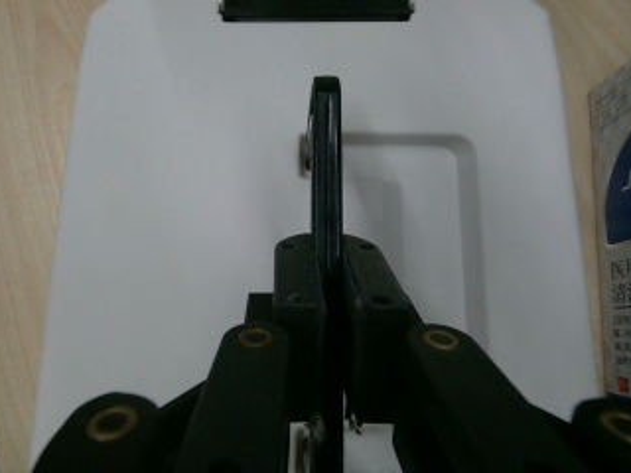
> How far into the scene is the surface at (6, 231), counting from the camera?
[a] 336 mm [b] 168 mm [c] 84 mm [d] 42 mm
[b] 168 mm
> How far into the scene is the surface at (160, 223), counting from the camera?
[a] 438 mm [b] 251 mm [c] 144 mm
[c] 144 mm
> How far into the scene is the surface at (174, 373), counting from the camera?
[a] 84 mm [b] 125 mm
[b] 125 mm
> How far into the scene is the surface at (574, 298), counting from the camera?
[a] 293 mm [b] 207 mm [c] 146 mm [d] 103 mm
[c] 146 mm
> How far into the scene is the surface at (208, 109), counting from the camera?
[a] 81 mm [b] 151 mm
[b] 151 mm
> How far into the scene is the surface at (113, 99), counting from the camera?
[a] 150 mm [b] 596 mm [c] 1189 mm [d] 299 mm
[a] 150 mm
